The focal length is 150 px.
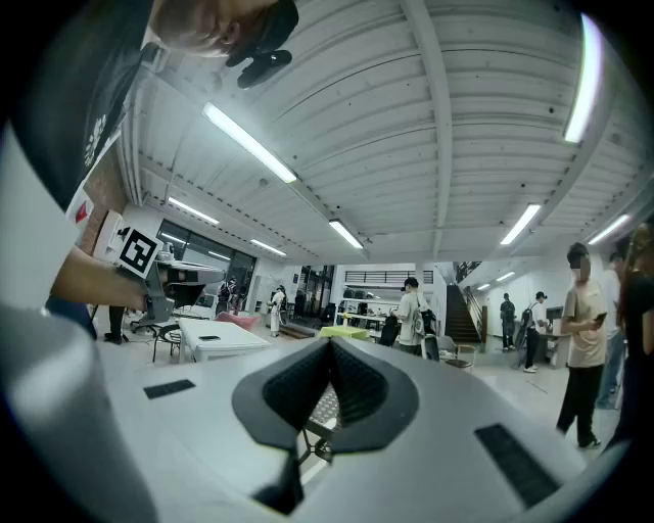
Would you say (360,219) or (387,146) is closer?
(387,146)

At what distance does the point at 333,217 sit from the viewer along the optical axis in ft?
9.662

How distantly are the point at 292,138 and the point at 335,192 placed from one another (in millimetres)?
1052

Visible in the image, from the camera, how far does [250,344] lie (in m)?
1.061

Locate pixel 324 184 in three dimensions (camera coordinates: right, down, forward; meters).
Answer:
(-0.087, -1.183, 2.184)

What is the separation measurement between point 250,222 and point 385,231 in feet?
10.544

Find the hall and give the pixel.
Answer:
(585, 337)

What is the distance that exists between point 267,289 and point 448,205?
19.175 feet

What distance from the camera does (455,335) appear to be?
4781 mm

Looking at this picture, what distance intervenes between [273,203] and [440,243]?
3.883 meters

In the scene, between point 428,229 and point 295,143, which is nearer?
point 295,143

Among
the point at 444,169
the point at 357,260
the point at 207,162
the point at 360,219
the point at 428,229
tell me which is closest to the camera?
the point at 444,169

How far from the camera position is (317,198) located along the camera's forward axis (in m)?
2.497

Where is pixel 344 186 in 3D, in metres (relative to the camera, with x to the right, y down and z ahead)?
(0.220, -1.146, 2.176)

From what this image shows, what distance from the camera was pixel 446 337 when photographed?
2450 millimetres

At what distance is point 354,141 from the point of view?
4.751 ft

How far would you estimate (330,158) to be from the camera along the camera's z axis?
67.91 inches

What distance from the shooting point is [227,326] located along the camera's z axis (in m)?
1.406
